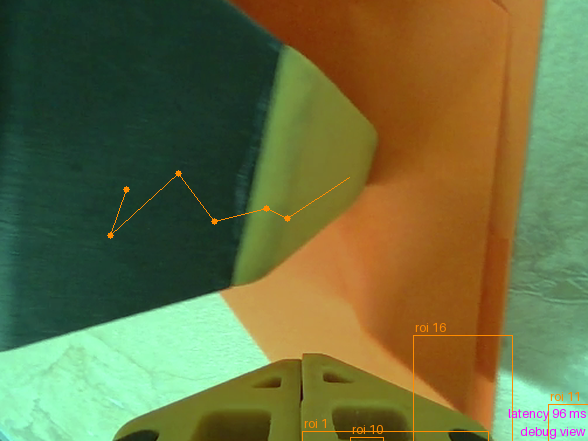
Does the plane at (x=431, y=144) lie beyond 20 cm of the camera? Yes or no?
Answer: no
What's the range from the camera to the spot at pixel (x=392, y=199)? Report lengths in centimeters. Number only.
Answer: 9.8
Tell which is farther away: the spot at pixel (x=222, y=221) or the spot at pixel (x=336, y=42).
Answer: spot at pixel (x=336, y=42)
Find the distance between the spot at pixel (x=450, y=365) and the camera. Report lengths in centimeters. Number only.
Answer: 10.3
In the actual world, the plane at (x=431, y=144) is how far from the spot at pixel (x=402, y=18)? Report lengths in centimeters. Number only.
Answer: 2.5
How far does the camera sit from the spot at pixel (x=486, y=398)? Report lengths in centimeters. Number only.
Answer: 10.1
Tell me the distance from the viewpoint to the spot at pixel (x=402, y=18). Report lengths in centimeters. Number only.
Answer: 8.6
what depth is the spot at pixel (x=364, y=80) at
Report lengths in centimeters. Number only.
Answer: 9.4
